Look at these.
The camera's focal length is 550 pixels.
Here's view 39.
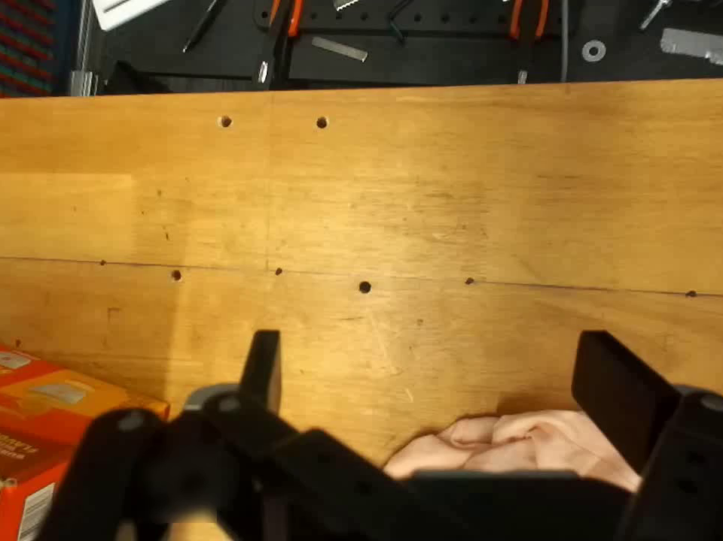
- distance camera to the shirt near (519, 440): 14.7 inches
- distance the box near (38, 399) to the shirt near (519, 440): 13.6 inches
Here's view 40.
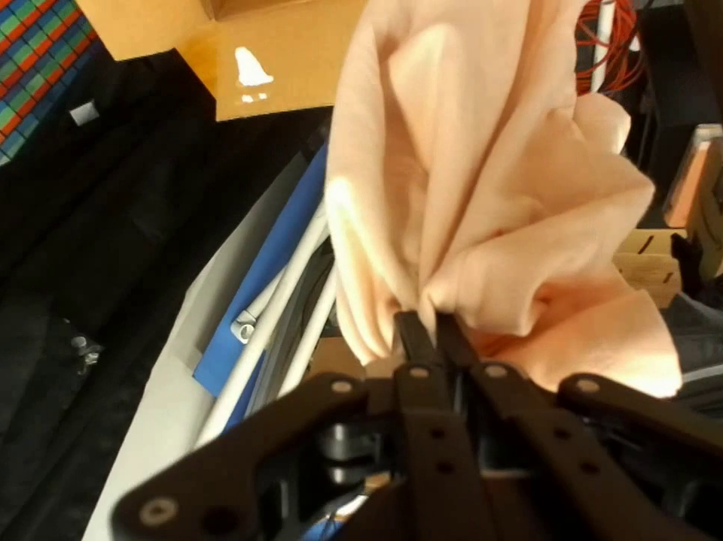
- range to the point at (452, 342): 5.9 inches
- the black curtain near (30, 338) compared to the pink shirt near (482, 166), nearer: the pink shirt
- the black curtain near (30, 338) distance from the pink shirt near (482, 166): 27.2 inches
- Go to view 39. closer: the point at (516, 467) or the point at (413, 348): the point at (516, 467)
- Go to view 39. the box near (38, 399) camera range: 15.6 inches
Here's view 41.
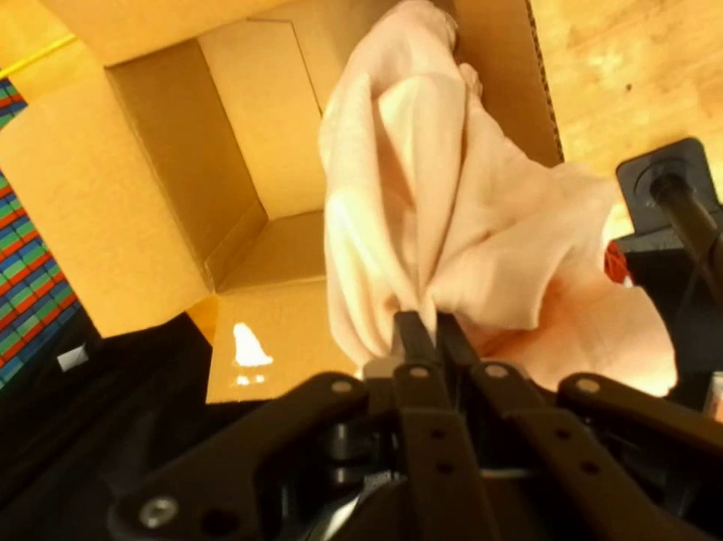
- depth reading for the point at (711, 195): 22.5 inches
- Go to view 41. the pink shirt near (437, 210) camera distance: 6.7 inches
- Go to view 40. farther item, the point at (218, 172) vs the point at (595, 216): the point at (218, 172)
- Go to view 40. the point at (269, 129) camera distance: 43.5 inches
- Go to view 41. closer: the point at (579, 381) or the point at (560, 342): the point at (579, 381)
